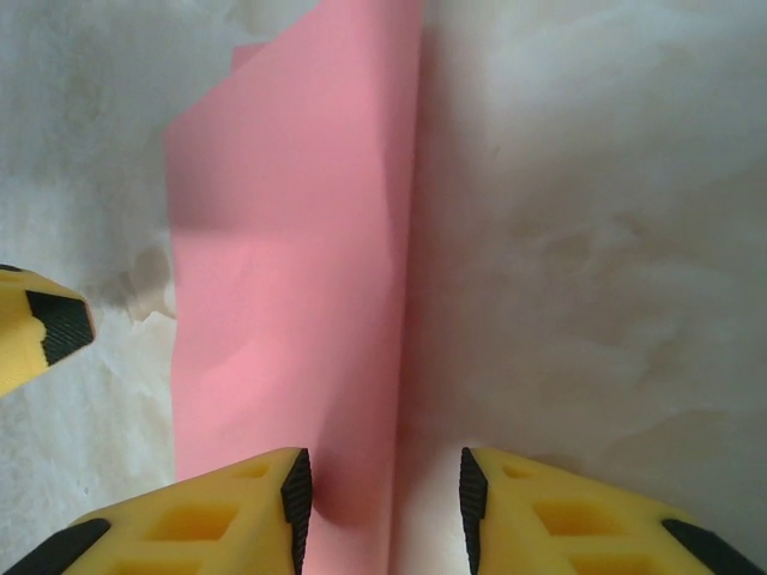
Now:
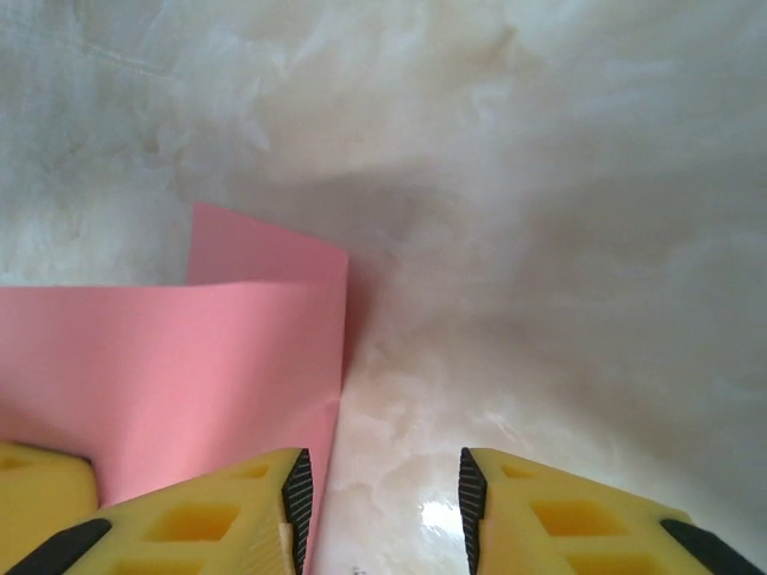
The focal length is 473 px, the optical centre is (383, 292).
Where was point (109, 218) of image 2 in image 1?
[140, 82]
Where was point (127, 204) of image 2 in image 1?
[166, 56]
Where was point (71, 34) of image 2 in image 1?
out of view
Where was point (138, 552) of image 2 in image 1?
on the gripper
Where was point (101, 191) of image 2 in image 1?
[129, 45]
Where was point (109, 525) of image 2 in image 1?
on the gripper
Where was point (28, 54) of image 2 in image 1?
out of view
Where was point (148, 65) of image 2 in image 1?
out of view
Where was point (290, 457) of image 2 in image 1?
on the gripper
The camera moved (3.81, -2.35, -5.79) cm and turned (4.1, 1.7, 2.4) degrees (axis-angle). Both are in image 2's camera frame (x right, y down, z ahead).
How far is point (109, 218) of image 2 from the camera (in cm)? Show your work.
Match in image 1: (140, 82)
Lens distortion: small
With the camera's turn undone = (140, 82) rotated by (-4.1, -1.7, -2.4) degrees = (121, 129)
Disparity in y = 129 - 218 = -89 px
Pixels from centre = 129 - 292 = -163 px
Depth = (focal length · move down - pixels from centre · move ahead) / disparity = (473 · (-2.35) - (-163) · (-5.79)) / (-89) = (-1111.55 - 943.77) / (-89) = -2055.32 / (-89) = 23.1 cm
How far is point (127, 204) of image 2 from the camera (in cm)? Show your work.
Match in image 1: (166, 56)
Lens distortion: small
With the camera's turn undone = (166, 56) rotated by (-4.1, -1.7, -2.4) degrees = (147, 103)
Disparity in y = 103 - 204 = -101 px
Pixels from centre = 103 - 292 = -189 px
Depth = (focal length · move down - pixels from centre · move ahead) / disparity = (473 · (-2.35) - (-189) · (-5.79)) / (-101) = (-1111.55 - 1094.31) / (-101) = -2205.86 / (-101) = 21.8 cm
